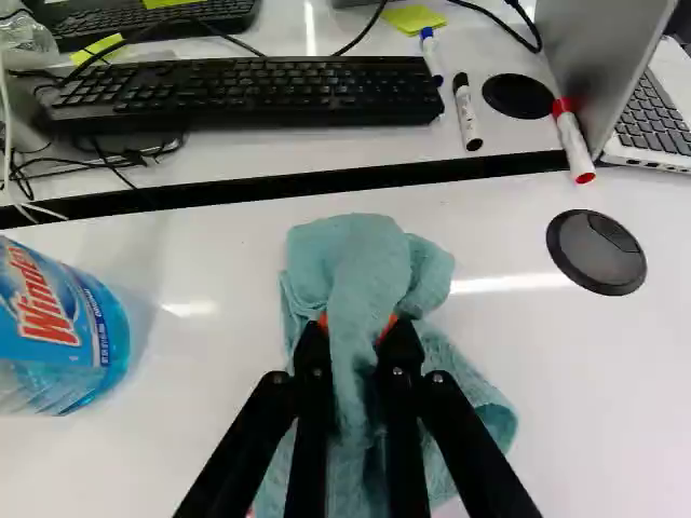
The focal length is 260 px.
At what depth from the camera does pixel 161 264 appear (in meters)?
0.234

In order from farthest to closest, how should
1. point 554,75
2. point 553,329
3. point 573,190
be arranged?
point 554,75
point 573,190
point 553,329

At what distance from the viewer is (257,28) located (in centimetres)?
39.3

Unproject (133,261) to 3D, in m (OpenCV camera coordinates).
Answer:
(-0.204, -0.007, 0.235)

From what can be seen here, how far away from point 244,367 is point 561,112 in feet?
1.396

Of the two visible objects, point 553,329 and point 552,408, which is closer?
point 552,408

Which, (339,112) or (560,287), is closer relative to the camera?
(560,287)

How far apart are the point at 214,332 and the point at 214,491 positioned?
0.478 ft

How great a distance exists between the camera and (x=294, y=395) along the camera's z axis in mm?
120

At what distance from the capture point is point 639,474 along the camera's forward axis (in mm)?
165

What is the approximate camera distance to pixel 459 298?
220 mm

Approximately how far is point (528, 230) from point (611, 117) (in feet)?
0.408

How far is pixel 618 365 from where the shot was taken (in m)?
0.195

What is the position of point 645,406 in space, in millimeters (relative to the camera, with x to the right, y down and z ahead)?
(216, 102, 183)

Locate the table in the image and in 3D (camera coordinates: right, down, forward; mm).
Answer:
[204, 431], at (-105, 114, 179)

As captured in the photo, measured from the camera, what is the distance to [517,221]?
0.823ft

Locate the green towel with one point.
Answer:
[365, 260]

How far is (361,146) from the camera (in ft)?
0.946

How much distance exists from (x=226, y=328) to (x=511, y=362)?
0.227m
